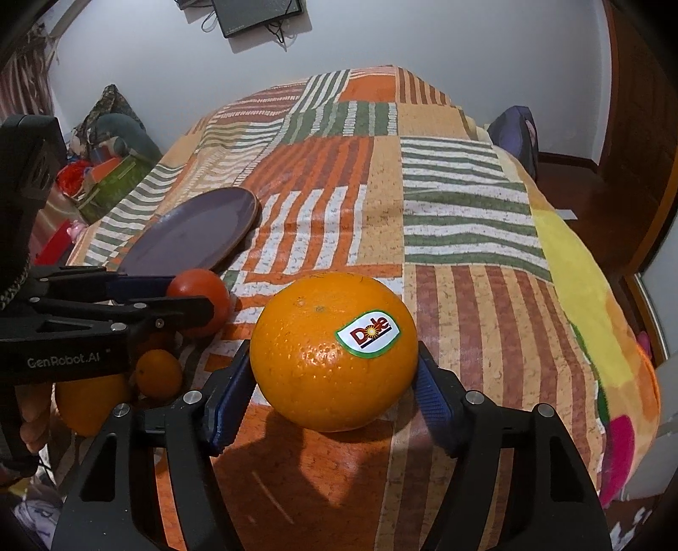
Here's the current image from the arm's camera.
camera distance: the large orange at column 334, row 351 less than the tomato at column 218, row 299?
yes
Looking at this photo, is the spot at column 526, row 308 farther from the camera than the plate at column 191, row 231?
no
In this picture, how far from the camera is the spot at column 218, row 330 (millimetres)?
Close to 157mm.
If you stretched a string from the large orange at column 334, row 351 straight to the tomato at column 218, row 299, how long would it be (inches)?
It's about 4.1in.
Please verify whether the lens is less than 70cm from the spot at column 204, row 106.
no
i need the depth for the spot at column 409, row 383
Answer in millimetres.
Roughly 88mm.
